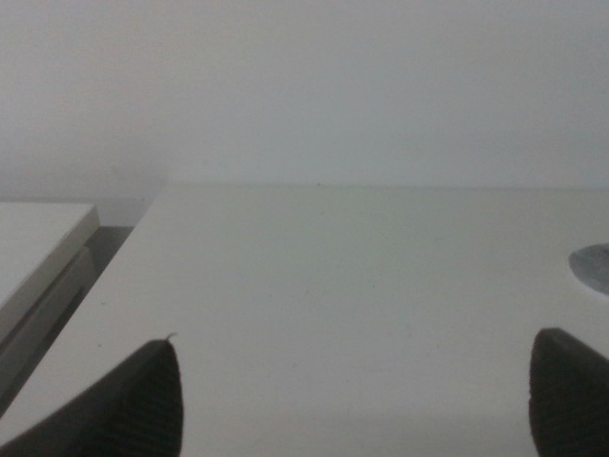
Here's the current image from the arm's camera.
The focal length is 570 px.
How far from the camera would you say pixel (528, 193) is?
0.600 m
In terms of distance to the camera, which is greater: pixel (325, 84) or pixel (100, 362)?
pixel (325, 84)
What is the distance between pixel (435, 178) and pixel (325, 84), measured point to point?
0.161 m
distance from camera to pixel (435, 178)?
0.634 m
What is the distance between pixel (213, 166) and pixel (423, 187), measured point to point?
0.236 m
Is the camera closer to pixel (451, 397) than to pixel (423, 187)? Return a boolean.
true
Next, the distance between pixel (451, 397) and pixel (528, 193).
0.326 m
